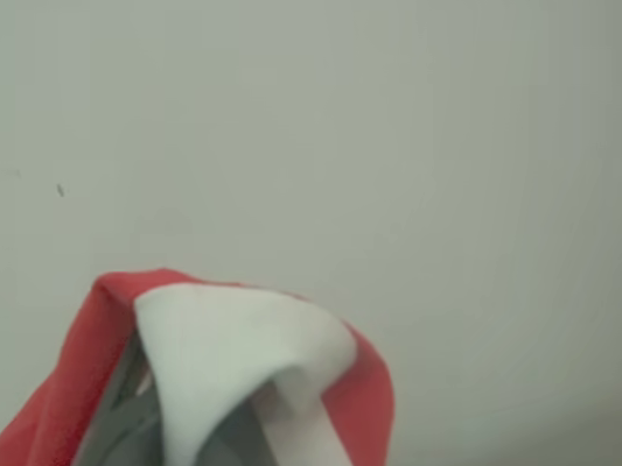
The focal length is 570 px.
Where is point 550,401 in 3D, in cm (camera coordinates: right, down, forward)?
(26.9, 19.5, 70.3)

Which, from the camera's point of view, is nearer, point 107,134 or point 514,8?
point 107,134

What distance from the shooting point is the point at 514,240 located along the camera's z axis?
2.117ft

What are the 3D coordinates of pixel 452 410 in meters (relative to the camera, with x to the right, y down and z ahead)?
(0.149, 0.191, 0.635)

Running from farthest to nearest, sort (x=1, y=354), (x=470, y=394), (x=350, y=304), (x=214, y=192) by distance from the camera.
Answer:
1. (x=470, y=394)
2. (x=350, y=304)
3. (x=214, y=192)
4. (x=1, y=354)

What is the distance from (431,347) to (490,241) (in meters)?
0.12

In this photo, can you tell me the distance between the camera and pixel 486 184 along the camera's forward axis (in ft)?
2.02

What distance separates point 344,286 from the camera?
1.811 ft

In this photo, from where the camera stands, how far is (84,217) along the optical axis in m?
0.43

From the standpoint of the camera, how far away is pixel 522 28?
61.4cm

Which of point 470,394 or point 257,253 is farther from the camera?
point 470,394

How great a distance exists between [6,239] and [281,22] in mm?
284

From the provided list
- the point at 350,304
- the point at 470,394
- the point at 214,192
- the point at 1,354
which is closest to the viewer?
the point at 1,354

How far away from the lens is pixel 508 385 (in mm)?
669

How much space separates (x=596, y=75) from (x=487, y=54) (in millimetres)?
146

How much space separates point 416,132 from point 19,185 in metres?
0.36

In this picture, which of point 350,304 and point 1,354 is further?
point 350,304

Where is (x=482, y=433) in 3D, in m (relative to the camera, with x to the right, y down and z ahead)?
(0.187, 0.224, 0.660)

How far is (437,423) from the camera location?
2.059ft

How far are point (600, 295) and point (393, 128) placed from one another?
338 millimetres

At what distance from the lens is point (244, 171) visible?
19.34 inches

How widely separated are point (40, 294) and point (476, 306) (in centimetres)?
43.8

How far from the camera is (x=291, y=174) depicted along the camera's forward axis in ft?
1.68
